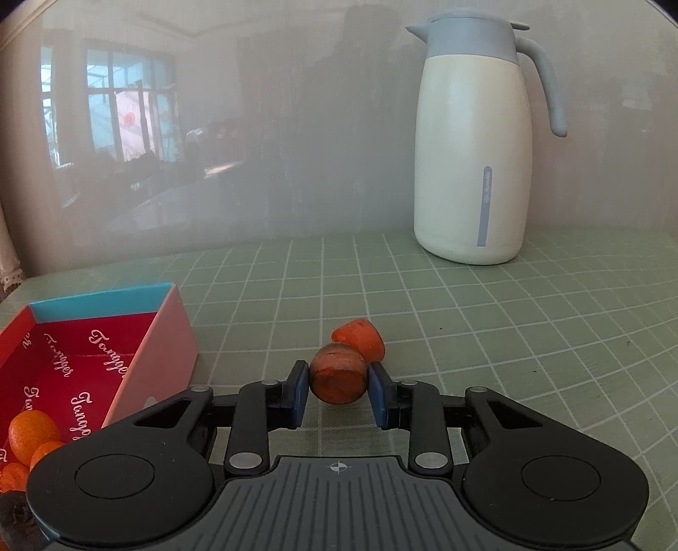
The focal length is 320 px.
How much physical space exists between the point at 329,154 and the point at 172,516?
39.0cm

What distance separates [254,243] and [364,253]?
137mm

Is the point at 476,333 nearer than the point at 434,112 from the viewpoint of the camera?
Yes

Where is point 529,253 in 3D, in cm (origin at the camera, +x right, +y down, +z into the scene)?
(22.3, -4.7, 32.1)

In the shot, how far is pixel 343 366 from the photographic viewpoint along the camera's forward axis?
0.450 ft

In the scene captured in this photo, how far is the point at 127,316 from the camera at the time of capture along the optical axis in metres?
0.19

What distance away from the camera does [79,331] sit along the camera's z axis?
0.19 meters

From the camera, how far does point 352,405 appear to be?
0.17 meters

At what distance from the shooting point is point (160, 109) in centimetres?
32.2

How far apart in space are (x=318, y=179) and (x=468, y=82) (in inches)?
8.66

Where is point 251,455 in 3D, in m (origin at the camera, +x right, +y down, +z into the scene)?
(-0.020, 0.036, 0.063)

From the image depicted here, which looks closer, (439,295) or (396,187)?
(439,295)

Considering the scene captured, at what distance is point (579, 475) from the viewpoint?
0.04 meters

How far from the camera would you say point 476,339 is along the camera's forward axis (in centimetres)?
21.1

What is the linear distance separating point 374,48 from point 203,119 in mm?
233

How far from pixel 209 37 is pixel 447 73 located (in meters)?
0.30

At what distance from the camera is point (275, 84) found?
12.62 inches

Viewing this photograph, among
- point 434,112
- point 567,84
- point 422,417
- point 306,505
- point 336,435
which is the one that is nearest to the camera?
point 306,505

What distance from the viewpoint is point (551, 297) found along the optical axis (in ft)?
0.80

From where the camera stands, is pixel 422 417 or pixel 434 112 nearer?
pixel 422 417

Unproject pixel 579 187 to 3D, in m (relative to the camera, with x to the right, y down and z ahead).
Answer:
(0.378, -0.167, 0.370)

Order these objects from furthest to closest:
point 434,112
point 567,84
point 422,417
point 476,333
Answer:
point 567,84 > point 434,112 > point 476,333 > point 422,417

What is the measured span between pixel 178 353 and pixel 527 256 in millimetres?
353
